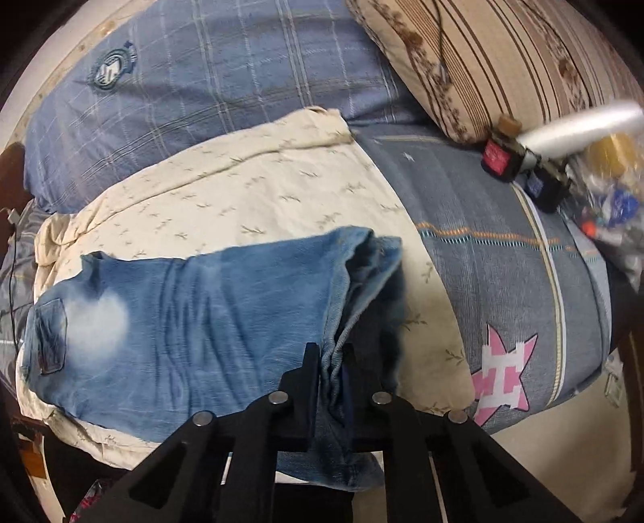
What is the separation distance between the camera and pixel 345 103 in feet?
1.16

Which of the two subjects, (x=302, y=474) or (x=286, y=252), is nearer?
(x=302, y=474)

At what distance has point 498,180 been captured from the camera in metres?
0.25

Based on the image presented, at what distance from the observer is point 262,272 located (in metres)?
0.18

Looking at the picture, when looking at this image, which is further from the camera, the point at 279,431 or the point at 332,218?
the point at 332,218

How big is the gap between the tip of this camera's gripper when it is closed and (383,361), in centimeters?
4.4

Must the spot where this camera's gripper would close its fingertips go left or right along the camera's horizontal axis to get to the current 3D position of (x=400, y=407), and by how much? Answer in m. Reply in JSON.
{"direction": "right", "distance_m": 0.023}

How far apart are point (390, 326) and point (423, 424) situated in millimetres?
94

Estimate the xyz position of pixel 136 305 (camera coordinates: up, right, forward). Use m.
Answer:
(-0.023, -0.193, 0.197)

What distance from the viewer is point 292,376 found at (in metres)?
0.09

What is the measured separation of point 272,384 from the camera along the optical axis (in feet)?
0.49

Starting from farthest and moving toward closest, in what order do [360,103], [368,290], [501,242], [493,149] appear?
[360,103], [493,149], [501,242], [368,290]

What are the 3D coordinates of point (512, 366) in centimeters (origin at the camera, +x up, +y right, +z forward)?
(-7.3, 16.2, 16.0)

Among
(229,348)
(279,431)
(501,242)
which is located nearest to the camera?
(279,431)

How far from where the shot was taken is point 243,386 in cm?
15.4

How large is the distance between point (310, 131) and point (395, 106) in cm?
19.3

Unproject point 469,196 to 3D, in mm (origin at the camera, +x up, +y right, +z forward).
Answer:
(97, 163, 233)

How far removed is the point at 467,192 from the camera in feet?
0.78

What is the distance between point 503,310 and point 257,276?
20.6 cm

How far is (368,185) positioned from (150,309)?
0.823ft

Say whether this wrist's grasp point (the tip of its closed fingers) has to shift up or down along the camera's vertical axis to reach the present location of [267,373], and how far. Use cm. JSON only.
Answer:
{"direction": "down", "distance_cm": 2.5}

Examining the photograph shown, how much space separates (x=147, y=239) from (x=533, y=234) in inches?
18.60

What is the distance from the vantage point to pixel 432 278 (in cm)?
18.6

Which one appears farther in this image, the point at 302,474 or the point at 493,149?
the point at 493,149

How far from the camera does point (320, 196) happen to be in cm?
24.2

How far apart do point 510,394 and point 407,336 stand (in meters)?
0.12

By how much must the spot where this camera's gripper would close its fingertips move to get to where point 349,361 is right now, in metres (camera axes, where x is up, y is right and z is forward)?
(0.004, 0.009, -0.030)
